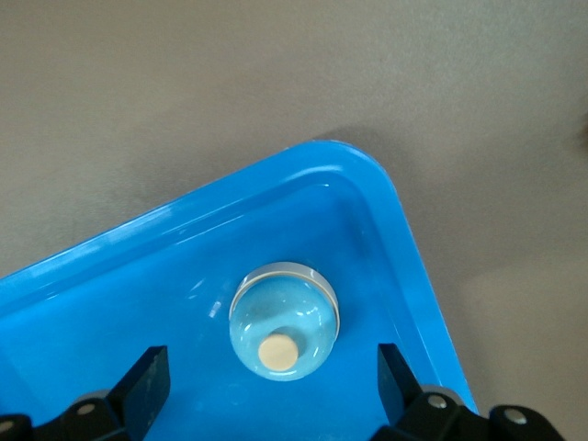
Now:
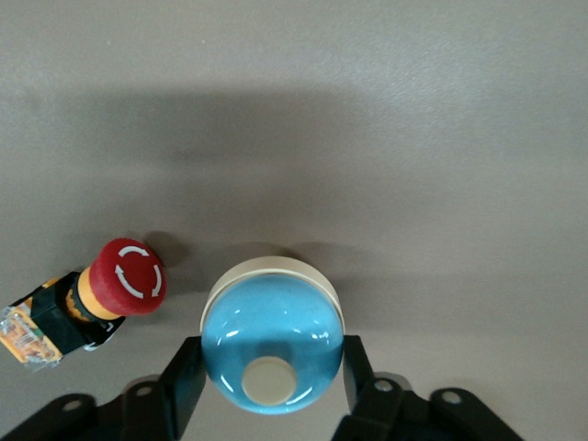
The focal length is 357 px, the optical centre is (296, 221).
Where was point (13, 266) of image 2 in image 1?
[563, 103]
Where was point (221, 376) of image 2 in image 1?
moved
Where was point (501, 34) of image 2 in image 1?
out of view
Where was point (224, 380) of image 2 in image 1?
moved
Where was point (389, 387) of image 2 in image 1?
on the gripper
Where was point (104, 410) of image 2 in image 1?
on the gripper
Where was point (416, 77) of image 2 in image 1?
out of view
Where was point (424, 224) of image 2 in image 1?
out of view
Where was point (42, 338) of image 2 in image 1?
out of view
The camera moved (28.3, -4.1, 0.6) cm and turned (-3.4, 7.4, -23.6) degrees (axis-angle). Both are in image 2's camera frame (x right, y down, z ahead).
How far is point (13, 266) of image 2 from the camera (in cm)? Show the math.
Match in image 1: (563, 103)
Lens distortion: small
Corrected for the turn = (563, 103) rotated by (3.4, -7.4, 23.6) degrees = (527, 191)
Shift in x = 527 - 13 = 514 px
Pixels from centre = 527 - 296 = 231 px
Depth = (focal length · move right - pixels from centre · move ahead) / shift = (357 · 28.3 - 231 · 0.6) / 514 = (10103.1 - 138.6) / 514 = 9964.5 / 514 = 19.4 cm
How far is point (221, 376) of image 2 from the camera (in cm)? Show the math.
Match in image 1: it moved, so can't triangulate
Depth by eye ≈ 13.1 cm
